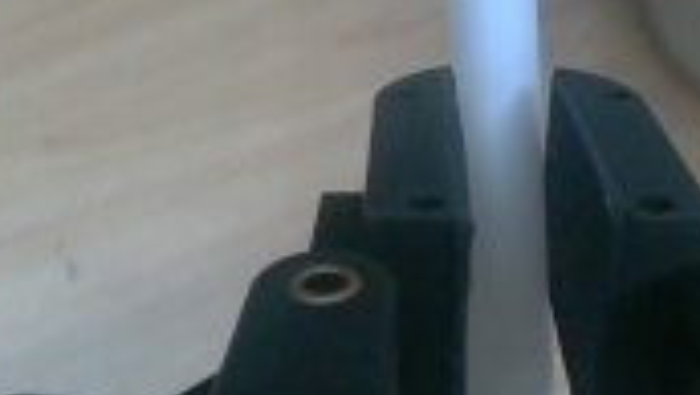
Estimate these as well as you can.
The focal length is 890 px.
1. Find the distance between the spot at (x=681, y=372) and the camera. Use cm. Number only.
8.0
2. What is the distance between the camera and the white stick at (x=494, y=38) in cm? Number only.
11.0
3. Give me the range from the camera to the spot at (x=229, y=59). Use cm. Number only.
26.5
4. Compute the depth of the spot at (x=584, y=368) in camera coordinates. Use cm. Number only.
8.6
